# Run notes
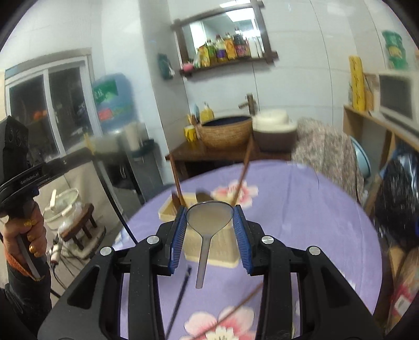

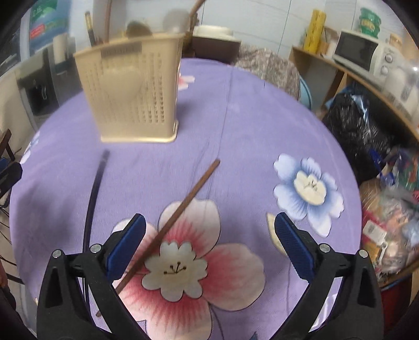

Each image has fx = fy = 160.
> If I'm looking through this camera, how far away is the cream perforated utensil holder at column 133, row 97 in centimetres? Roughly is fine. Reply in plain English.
The scene depth at the cream perforated utensil holder at column 133, row 97 is 17 centimetres.
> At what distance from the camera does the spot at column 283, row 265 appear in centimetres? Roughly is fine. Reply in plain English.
The camera sees the spot at column 283, row 265 at a depth of 14 centimetres.
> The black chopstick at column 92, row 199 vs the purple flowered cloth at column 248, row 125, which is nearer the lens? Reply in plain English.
For the black chopstick at column 92, row 199 versus the purple flowered cloth at column 248, row 125, closer to the camera is the black chopstick.
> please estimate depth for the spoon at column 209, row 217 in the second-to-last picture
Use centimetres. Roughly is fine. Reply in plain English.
The z-distance from the camera to the spoon at column 209, row 217 in the second-to-last picture is 13 centimetres.
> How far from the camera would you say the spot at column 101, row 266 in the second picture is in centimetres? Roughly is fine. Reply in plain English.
In camera coordinates, the spot at column 101, row 266 in the second picture has a depth of 5 centimetres.
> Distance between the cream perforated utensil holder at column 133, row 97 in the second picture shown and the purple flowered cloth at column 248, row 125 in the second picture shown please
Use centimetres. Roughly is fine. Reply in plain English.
As the crow flies, the cream perforated utensil holder at column 133, row 97 in the second picture shown to the purple flowered cloth at column 248, row 125 in the second picture shown is 21 centimetres.
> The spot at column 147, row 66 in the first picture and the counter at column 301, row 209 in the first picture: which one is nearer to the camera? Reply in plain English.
The spot at column 147, row 66 in the first picture and the counter at column 301, row 209 in the first picture differ in depth, and the closer of them is the counter at column 301, row 209 in the first picture.
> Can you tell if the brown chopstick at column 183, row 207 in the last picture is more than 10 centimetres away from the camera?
Yes
